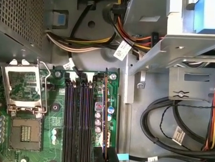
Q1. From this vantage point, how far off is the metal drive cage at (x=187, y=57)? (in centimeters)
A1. 16.0cm

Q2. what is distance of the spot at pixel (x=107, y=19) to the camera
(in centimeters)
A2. 26.6cm

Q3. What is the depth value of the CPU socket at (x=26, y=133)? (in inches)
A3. 9.4in

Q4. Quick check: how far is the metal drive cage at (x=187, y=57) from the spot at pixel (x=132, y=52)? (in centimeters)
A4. 9.7cm

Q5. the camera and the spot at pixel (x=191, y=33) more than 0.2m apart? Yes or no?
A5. No

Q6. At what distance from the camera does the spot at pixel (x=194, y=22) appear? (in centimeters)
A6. 10.6cm

